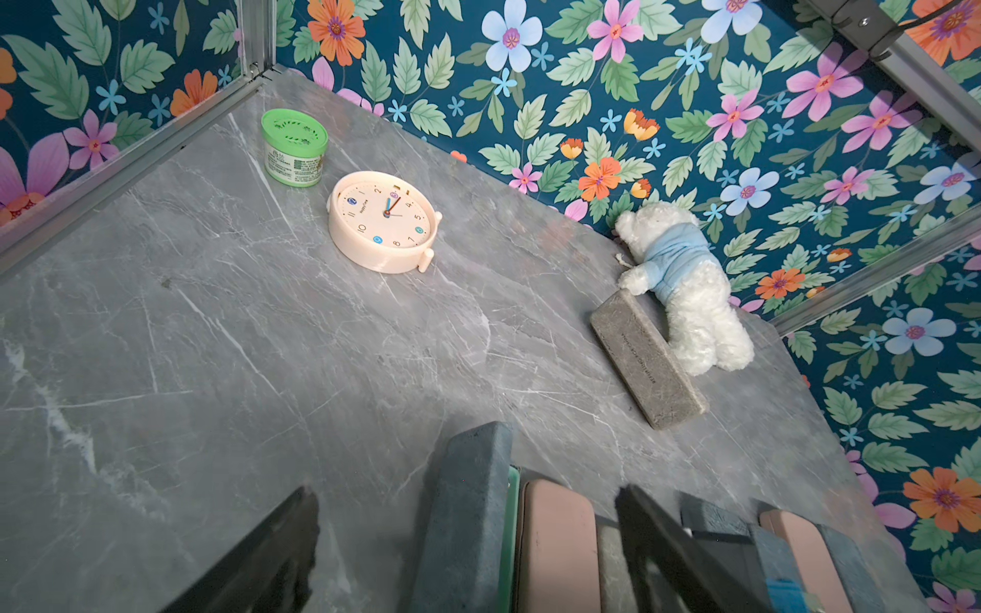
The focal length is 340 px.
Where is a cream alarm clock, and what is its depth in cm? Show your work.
Pixel: (383, 220)
Edge pixels: (328, 211), (435, 234)
Apparent size = sqrt((435 - 328)^2 + (234 - 211)^2) = 109 px
Actual size ≈ 12.0 cm
Distance = focal length * actual size / apparent size = 340 * 12.0 / 109 = 37.4 cm
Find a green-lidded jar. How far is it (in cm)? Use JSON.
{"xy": [294, 133], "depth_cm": 38.7}
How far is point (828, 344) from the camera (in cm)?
72.7
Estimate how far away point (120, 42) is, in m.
0.356
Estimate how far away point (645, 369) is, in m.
0.419
